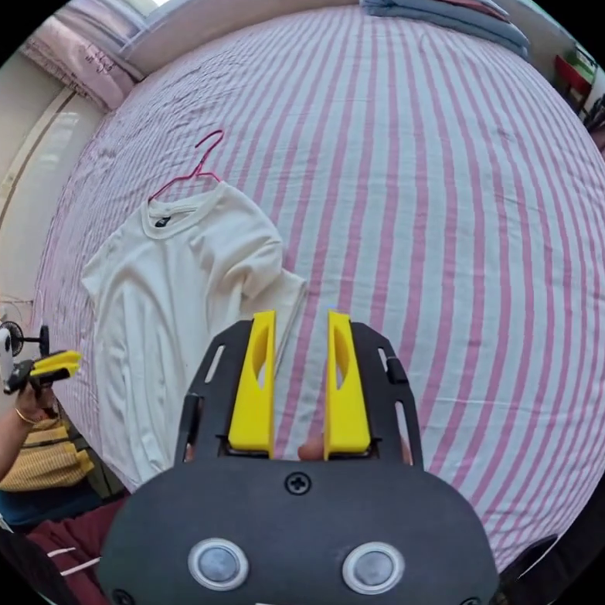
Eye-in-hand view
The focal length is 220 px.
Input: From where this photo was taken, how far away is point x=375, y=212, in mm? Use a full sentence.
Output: The depth of point x=375, y=212 is 237 millimetres.
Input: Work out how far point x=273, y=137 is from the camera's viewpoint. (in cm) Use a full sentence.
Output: From the lens, point x=273, y=137 is about 30.0 centimetres away.
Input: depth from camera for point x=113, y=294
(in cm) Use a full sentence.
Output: From the lens, point x=113, y=294 is about 37.6 centimetres away.
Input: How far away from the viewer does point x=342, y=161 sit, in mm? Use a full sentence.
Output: The z-distance from the camera to point x=342, y=161 is 259 millimetres.
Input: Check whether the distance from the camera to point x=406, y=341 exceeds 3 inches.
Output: yes
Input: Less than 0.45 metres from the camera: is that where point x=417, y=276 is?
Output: yes
